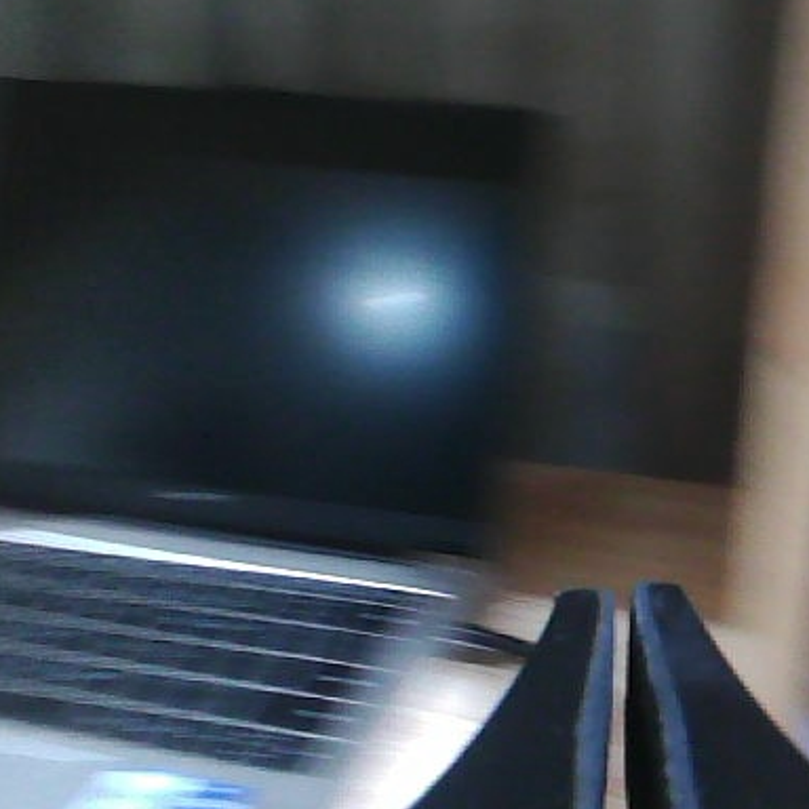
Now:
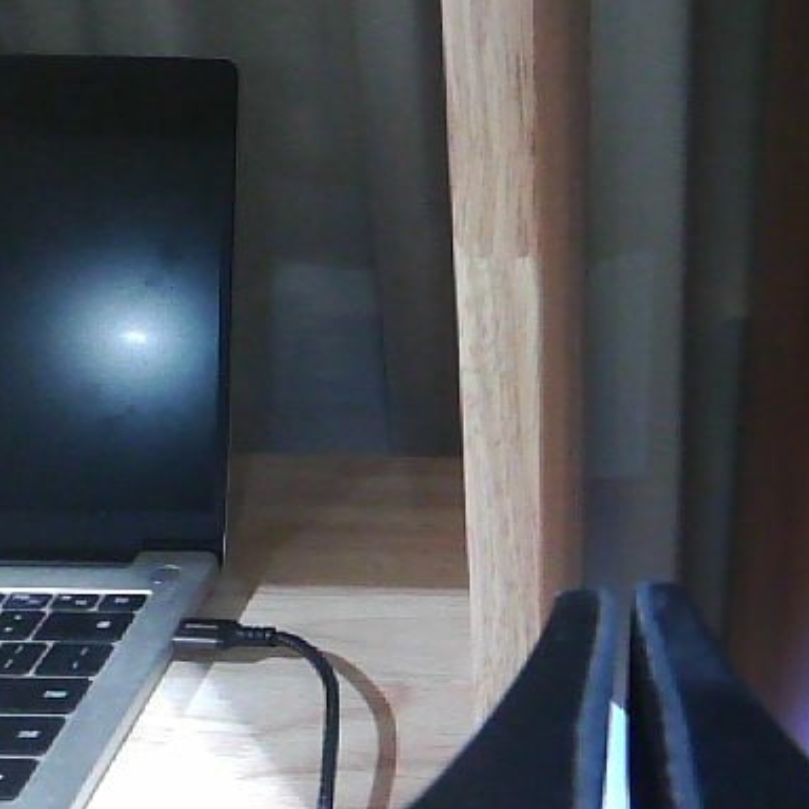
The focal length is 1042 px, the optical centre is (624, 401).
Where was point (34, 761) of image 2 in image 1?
[307, 737]
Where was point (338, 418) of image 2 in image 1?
[588, 429]
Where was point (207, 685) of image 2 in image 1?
[462, 685]
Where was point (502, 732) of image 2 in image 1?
on the gripper
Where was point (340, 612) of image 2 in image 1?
hidden
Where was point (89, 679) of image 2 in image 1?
[361, 665]
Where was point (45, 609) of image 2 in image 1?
[328, 591]
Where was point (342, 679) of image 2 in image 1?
hidden
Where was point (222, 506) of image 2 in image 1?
[483, 513]
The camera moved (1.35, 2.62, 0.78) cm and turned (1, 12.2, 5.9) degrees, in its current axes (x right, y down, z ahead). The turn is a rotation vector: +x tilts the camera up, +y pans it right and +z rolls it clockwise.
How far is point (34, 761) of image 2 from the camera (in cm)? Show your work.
Same point in image 1: (307, 737)
Lens distortion: small
Without the rotation = (307, 737) rotated by (-1, -12.2, -5.9) degrees = (84, 835)
Parallax in y = 835 - 761 = 74 px
Pixels from centre = 835 - 401 = 434 px
Depth = (focal length * move down - pixels from centre * move ahead) / parallax = (1042 * 2.62 - 434 * 0.78) / 74 = (2730.04 - 338.52) / 74 = 2391.52 / 74 = 32.3 cm
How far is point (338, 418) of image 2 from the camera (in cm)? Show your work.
Same point in image 1: (588, 429)
Lens distortion: small
Without the rotation = (588, 429) rotated by (-1, -12.2, -5.9) degrees = (365, 464)
Parallax in y = 464 - 418 = 46 px
Pixels from centre = 464 - 401 = 63 px
Depth = (focal length * move down - pixels from centre * move ahead) / parallax = (1042 * 2.62 - 63 * 0.78) / 46 = (2730.04 - 49.14) / 46 = 2680.9 / 46 = 58.3 cm
